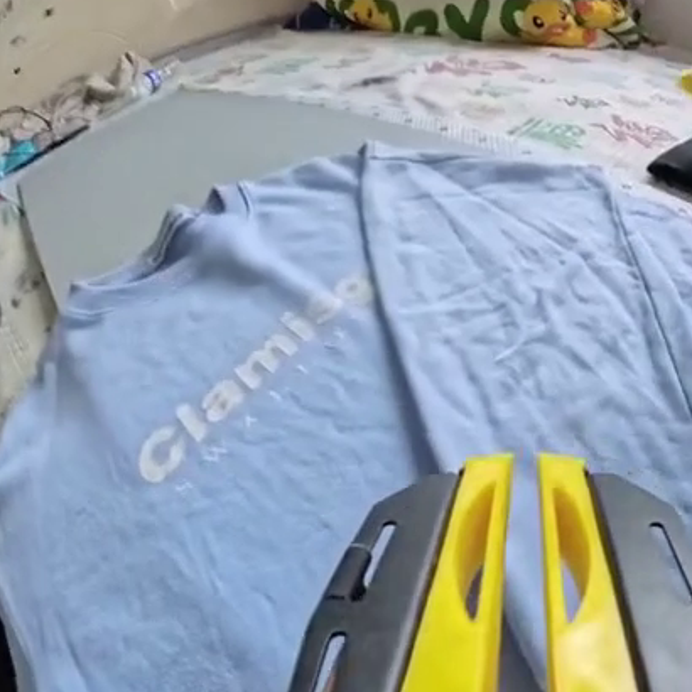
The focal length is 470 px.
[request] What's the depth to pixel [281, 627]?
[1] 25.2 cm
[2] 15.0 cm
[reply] [1] 25.2 cm
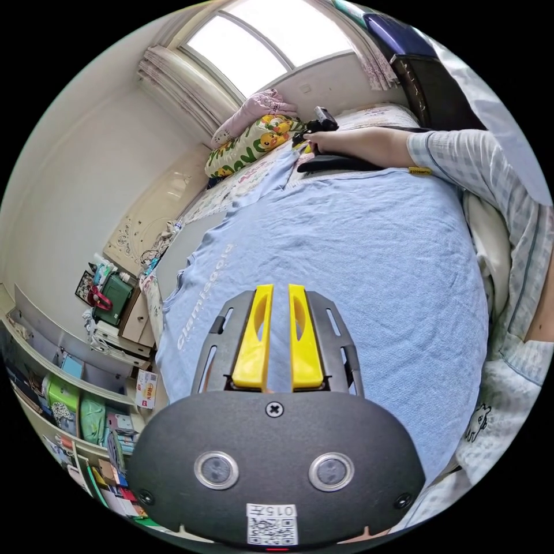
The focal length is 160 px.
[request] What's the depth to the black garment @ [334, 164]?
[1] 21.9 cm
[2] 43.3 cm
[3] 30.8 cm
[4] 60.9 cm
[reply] [2] 43.3 cm
